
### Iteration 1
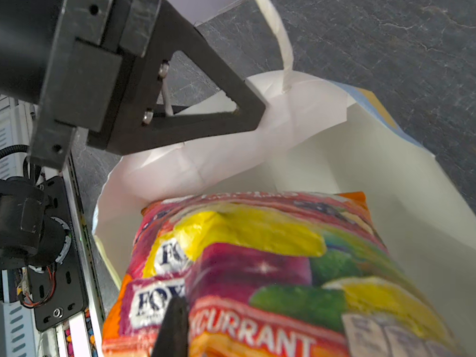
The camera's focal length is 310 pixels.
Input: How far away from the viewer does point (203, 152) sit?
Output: 17 cm.
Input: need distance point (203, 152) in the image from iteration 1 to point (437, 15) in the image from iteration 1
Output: 55 cm.

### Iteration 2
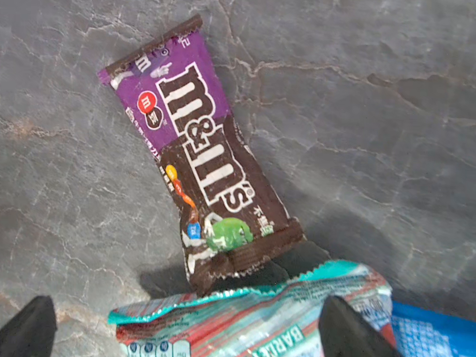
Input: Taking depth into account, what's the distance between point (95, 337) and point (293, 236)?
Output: 13 cm.
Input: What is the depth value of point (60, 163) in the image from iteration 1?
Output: 10 cm.
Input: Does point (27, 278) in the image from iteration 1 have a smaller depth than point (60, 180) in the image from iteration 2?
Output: Nope.

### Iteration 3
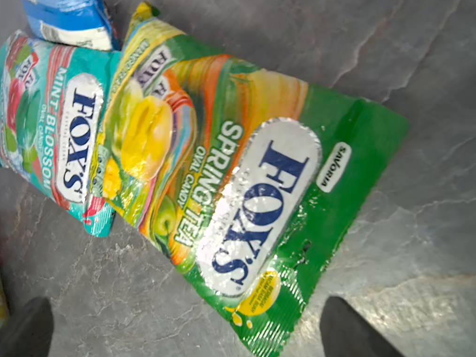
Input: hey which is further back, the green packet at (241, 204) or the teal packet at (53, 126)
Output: The teal packet.

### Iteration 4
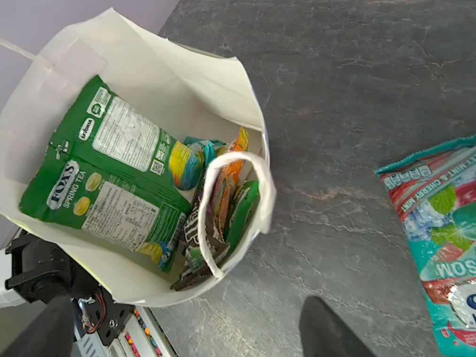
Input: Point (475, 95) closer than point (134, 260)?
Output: Nope.
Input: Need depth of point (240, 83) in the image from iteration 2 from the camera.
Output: 17 cm.
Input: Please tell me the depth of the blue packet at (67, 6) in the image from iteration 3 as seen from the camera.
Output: 19 cm.
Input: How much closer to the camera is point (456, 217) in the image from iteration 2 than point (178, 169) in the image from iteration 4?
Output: 16 cm.
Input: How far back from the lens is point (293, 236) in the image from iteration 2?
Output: 15 cm.
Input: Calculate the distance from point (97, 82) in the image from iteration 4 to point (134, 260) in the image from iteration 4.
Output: 16 cm.
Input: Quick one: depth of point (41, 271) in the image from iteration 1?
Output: 41 cm.
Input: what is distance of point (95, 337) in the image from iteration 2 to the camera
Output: 19 cm.
